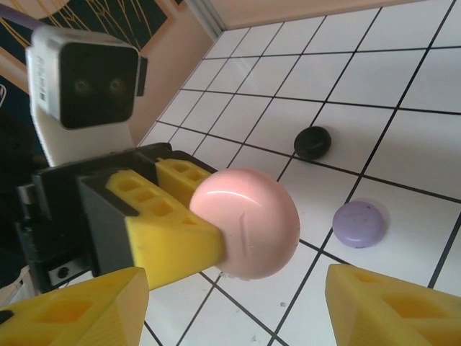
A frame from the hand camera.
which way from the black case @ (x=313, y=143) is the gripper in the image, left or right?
left
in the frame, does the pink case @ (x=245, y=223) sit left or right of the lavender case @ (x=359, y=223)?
left
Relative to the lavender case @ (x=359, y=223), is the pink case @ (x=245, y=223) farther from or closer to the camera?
closer
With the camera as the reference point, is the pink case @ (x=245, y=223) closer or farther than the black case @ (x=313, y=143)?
closer
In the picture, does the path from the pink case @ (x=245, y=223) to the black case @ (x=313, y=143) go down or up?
up
